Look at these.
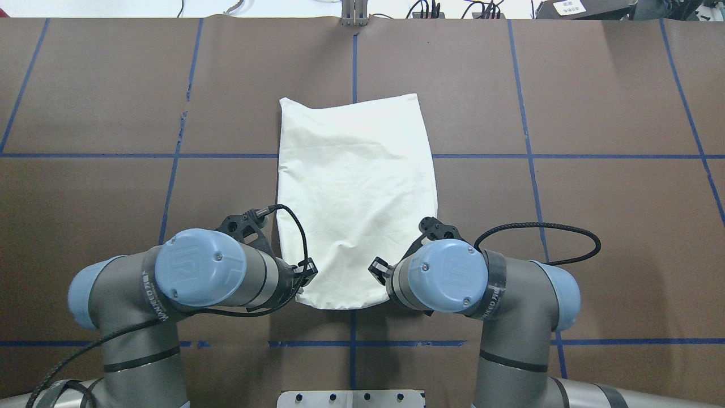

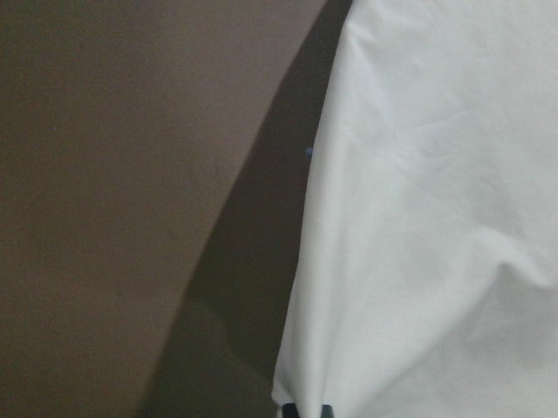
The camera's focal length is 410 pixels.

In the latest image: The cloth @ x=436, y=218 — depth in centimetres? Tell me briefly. It's about 22.4 centimeters away.
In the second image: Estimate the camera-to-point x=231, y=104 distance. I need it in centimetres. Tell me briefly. Roughly 20.5 centimeters.
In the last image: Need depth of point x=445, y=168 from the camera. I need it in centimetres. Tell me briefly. Around 22.2 centimeters.
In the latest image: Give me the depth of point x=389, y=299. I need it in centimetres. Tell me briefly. Approximately 21.5 centimeters.
